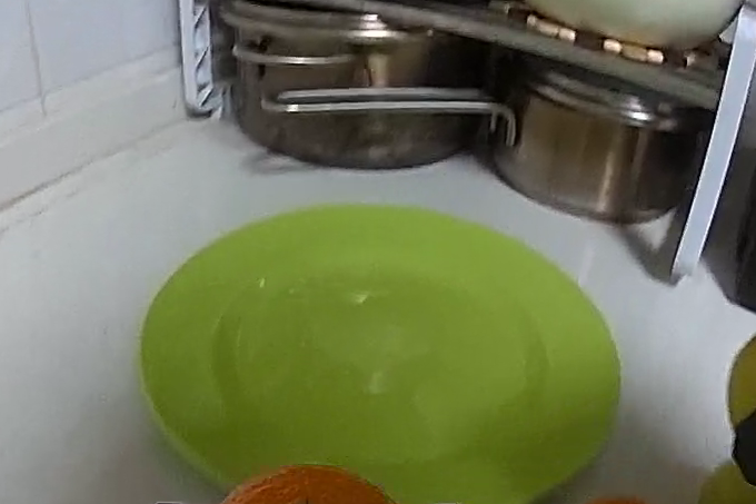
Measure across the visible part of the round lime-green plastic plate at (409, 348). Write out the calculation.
True size ~ 21.7 cm
Opposite edges: (146, 317), (617, 397)
Apparent size = sqrt((617 - 146)**2 + (397 - 317)**2) = 478 px
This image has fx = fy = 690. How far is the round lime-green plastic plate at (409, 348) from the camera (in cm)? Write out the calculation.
Depth = focal length * true size / apparent size = 690 * 21.7 / 478 = 31.3 cm
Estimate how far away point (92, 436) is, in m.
0.286
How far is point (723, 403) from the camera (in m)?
0.300
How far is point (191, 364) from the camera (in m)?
0.301
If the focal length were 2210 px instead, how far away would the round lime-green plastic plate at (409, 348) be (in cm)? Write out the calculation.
Depth = focal length * true size / apparent size = 2210 * 21.7 / 478 = 100.3 cm
